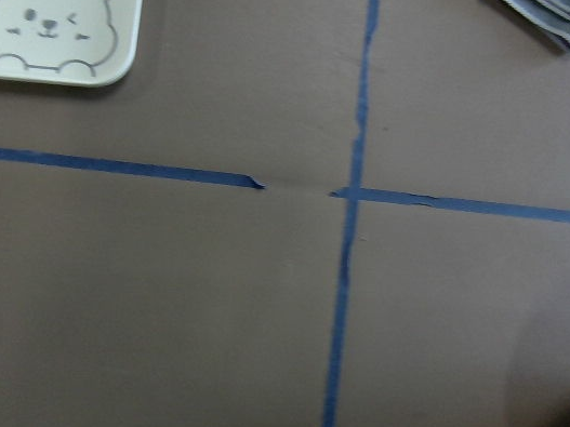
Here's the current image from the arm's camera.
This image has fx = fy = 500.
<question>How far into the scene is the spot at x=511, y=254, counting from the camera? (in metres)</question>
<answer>about 0.419 metres</answer>
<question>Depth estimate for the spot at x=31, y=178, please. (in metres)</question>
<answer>about 0.393 metres</answer>
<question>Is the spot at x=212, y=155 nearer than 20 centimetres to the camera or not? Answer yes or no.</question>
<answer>no</answer>
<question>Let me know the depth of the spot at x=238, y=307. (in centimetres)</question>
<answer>about 39.6 centimetres</answer>
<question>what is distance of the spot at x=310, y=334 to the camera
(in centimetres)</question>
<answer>about 39.8 centimetres</answer>
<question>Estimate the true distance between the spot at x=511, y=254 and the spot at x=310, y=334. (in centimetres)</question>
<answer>about 17.9 centimetres</answer>
